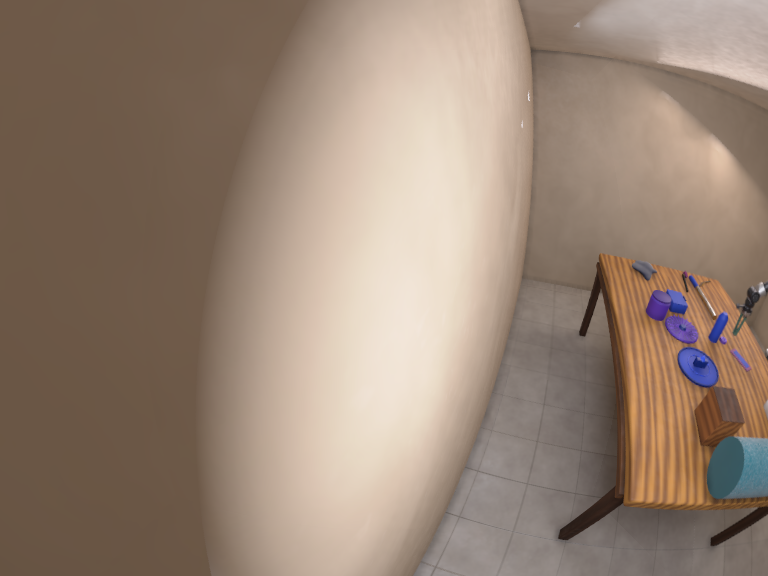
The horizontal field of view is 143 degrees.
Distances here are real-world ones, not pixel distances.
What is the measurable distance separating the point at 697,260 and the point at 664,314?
1.829 m

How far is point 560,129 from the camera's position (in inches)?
86.39

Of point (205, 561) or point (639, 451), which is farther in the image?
point (639, 451)

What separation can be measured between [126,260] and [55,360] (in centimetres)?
3.2

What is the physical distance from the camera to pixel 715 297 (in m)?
1.281

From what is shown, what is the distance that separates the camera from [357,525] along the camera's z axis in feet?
0.742

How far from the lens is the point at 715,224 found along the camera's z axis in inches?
66.53

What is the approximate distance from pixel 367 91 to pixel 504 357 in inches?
92.83

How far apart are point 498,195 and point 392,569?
82.0 centimetres

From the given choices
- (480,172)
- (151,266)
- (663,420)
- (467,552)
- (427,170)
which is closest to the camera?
(151,266)

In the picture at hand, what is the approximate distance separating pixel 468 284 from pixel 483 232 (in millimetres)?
103

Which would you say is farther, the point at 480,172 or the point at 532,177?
the point at 532,177

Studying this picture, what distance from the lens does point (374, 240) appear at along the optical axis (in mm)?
167

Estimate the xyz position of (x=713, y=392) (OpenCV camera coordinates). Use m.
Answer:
(1.274, 0.404, 0.642)

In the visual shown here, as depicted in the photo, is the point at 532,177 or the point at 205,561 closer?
the point at 205,561

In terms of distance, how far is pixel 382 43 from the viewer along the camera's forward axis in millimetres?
133

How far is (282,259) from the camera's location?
10.9 cm

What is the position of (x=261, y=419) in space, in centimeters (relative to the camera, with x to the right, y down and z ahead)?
(-5.0, 5.3, 11.0)

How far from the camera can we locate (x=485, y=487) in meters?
1.370

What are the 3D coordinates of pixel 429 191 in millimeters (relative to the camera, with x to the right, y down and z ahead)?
(35, -74, 228)

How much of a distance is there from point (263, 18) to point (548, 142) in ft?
9.810

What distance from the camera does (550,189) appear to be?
2.530 metres

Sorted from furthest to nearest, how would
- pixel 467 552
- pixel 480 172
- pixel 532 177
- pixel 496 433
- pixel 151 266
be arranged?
1. pixel 532 177
2. pixel 496 433
3. pixel 467 552
4. pixel 480 172
5. pixel 151 266
